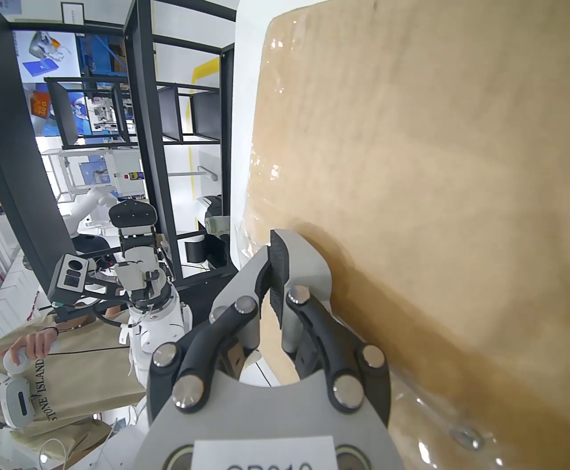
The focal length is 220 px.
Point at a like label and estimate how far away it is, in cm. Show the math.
Pixel: (265, 454)
Endpoints: (193, 452), (335, 452)
Size in the image = 335 - 193 = 142 px
Real size ~ 3.6 cm
Distance = focal length * real size / size in the image = 220 * 3.6 / 142 = 5.6 cm
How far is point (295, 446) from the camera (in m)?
0.053
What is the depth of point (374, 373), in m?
0.065
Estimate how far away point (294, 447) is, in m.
0.053
